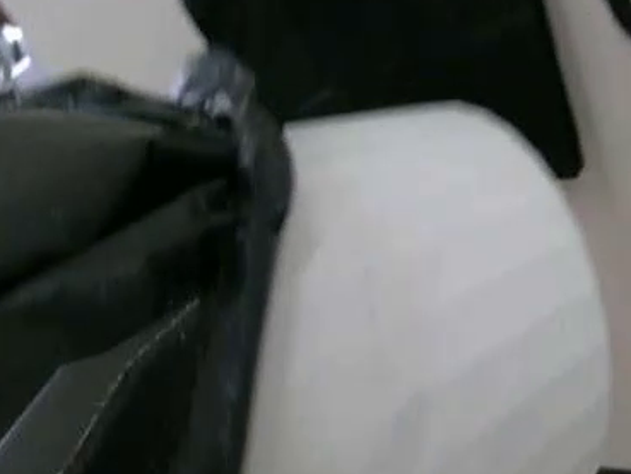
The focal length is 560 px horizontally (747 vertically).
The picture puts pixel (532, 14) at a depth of 40.3 cm.
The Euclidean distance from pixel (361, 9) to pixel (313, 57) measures 6.4 cm.
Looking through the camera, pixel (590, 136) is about 45.6 cm away.
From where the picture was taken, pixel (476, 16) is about 42.8 cm away.
